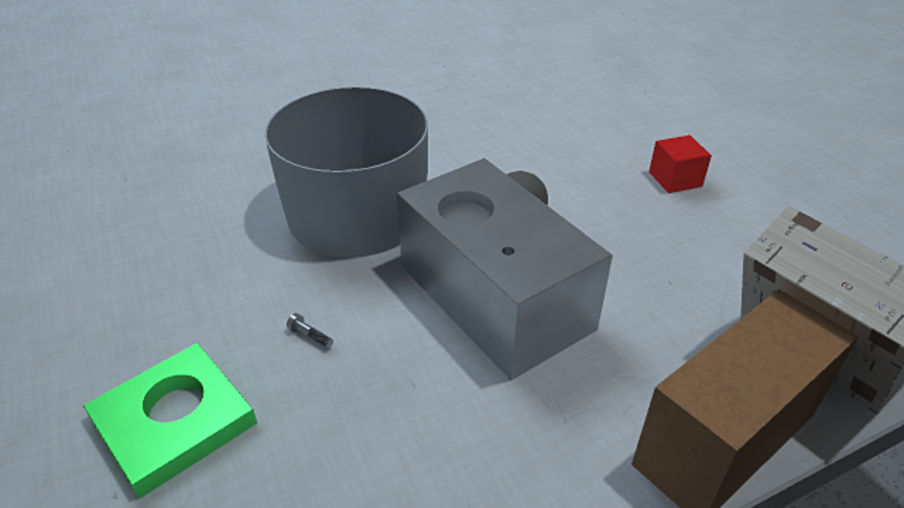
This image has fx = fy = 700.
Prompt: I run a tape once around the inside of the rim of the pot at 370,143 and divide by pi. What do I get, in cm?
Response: Approx. 10.6cm.

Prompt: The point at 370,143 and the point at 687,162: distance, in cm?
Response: Approx. 23.9cm.

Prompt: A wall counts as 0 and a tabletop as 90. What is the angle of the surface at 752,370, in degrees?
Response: Approx. 90°.

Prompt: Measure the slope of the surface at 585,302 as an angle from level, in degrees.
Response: Approx. 90°.

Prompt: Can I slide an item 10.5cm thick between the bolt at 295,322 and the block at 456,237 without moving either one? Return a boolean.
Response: False

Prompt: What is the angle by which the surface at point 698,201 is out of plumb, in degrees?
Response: Approx. 90°.

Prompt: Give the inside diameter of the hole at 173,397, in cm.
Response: Approx. 3.2cm.

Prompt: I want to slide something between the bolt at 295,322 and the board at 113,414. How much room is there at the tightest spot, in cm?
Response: Approx. 4.7cm.

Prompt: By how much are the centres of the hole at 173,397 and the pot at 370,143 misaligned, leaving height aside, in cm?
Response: Approx. 19.5cm.

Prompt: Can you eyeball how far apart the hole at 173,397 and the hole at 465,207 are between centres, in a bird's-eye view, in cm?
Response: Approx. 18.9cm.

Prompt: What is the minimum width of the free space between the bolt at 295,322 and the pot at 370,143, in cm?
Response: Approx. 6.2cm.

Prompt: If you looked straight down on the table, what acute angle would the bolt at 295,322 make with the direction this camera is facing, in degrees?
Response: Approx. 54°.

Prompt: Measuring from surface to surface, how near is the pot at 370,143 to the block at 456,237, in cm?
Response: Approx. 1.6cm.

